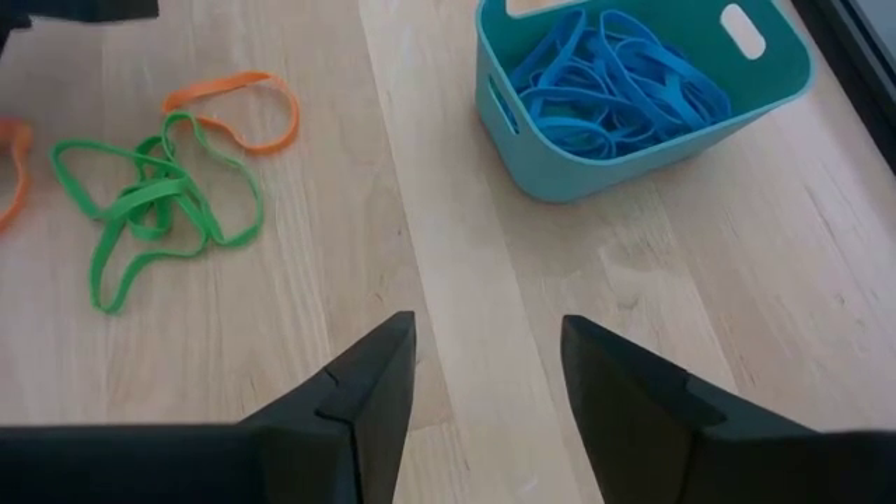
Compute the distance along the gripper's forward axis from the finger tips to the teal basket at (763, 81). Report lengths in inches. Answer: 6.2 inches
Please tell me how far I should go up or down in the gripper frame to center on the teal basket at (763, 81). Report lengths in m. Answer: up by 0.058 metres
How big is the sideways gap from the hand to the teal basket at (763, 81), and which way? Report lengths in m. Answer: right by 0.154 metres
